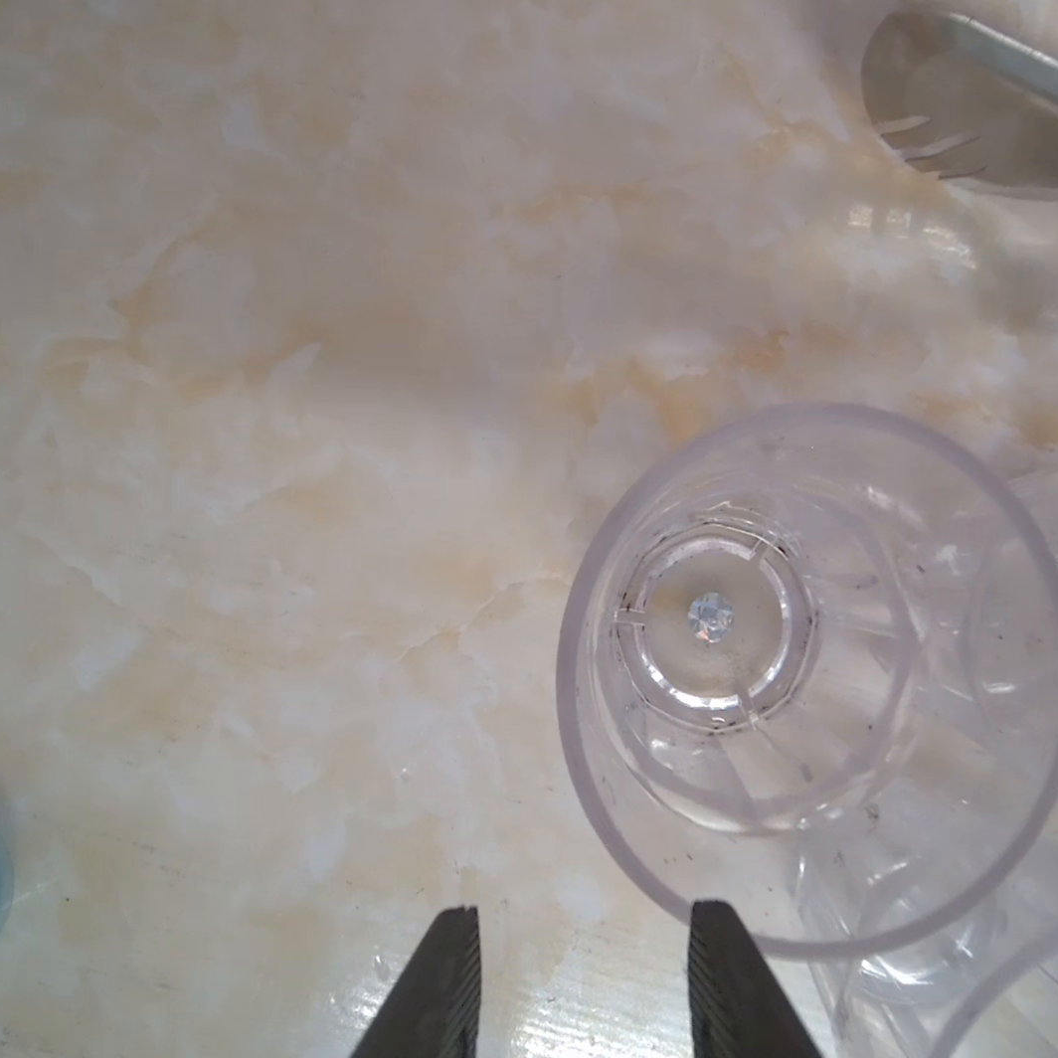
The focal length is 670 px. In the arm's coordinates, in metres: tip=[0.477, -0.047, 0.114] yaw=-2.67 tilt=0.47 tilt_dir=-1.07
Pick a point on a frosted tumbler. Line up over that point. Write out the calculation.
Frosted tumbler: pixel (809, 681)
Where the gripper would land: (577, 757)
Gap right in the picture: about 0.068 m
Gap up in the picture: about 0.020 m
Picture right, in the arm's axes = (cos(yaw), sin(yaw)) = (cos(-2.67), sin(-2.67)) = (-0.891, -0.454)
Picture up, in the arm's axes = (-sin(yaw), cos(yaw)) = (0.454, -0.891)
Move = gap right * picture right + gap up * picture up = 0.068 * (-0.891, -0.454) + 0.020 * (0.454, -0.891) = (-0.052, -0.049) m
Target = tip + move = (0.477, -0.047) + (-0.052, -0.049) = (0.425, -0.096) m
Length of the move = sqrt((-0.052)^2 + (-0.049)^2) = 0.071 m
Lined up to begin with (within 0.02 m)? 0.071 >= 0.02, so no
